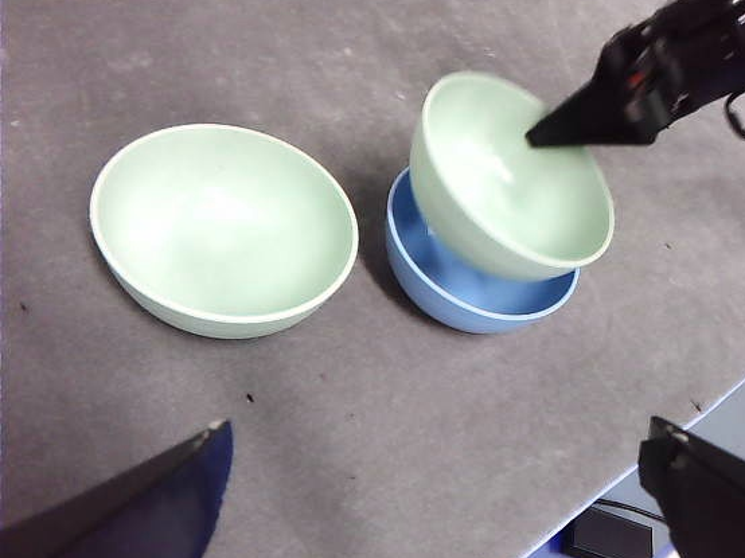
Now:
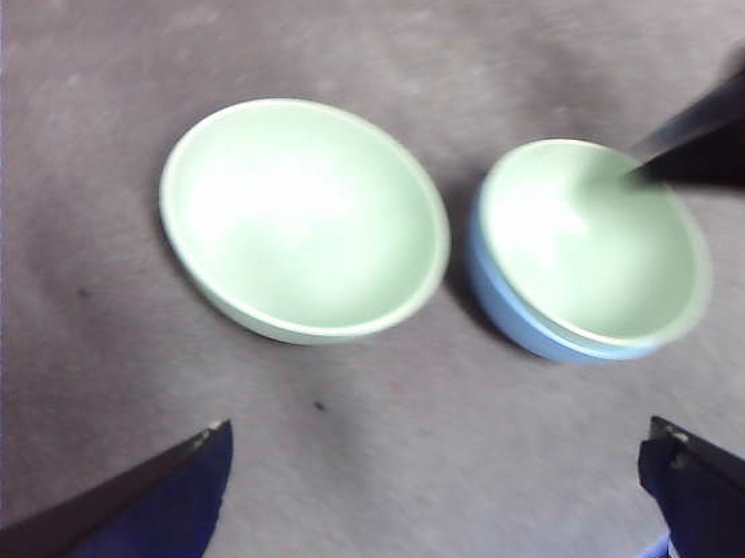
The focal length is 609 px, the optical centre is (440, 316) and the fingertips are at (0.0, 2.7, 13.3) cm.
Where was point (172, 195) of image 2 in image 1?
[101, 215]
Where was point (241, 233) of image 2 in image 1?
[172, 246]
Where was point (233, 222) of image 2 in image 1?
[164, 237]
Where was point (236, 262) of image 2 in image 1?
[168, 271]
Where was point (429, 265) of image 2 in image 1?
[347, 255]
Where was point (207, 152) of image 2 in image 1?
[133, 175]
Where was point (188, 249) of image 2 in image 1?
[119, 261]
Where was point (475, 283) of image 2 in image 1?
[390, 262]
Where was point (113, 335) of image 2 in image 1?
[52, 343]
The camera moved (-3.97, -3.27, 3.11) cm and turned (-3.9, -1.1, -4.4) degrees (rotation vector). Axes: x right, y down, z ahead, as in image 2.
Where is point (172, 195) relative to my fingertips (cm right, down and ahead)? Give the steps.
Same point in image 1: (101, 215)
Lens distortion: small
With the camera's turn undone = (101, 215) rotated by (3.9, 1.1, 4.4) degrees = (122, 148)
Disparity in x = 122 - 172 = -50 px
Pixels from centre = 122 - 440 = -318 px
Depth = (focal length × move right - pixels from centre × move ahead) / disparity = (609 × (-3.97) - (-318) × 3.11) / (-50) = (-2417.73 - (-988.98)) / (-50) = -1428.75 / (-50) = 28.6 cm
Right of the camera = (x - centre x) × depth / focal length = (172 - 440) × 28.6 / 609 = -12.6 cm
Down from the camera = (y - centre y) × depth / focal length = (195 - 316) × 28.6 / 609 = -5.7 cm
Offset = (right, down, depth) - fingertips = (-12.6, -5.7, 28.6) - (0.0, 2.7, 13.3) = (-12.6, -8.4, 15.3) cm
Is that point where the fingertips would close? no
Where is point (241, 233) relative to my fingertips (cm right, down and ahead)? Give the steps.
Same point in image 1: (172, 246)
Lens distortion: small
With the camera's turn undone = (172, 246) rotated by (3.9, 1.1, 4.4) degrees = (191, 184)
Disparity in x = 191 - 241 = -50 px
Pixels from centre = 191 - 440 = -249 px
Depth = (focal length × move right - pixels from centre × move ahead) / disparity = (609 × (-3.97) - (-249) × 3.11) / (-50) = (-2417.73 - (-774.39)) / (-50) = -1643.34 / (-50) = 32.9 cm
Right of the camera = (x - centre x) × depth / focal length = (241 - 440) × 32.9 / 609 = -10.8 cm
Down from the camera = (y - centre y) × depth / focal length = (233 - 316) × 32.9 / 609 = -4.5 cm
Offset = (right, down, depth) - fingertips = (-10.8, -4.5, 32.9) - (0.0, 2.7, 13.3) = (-10.8, -7.2, 19.6) cm
Is that point where the fingertips would close? no
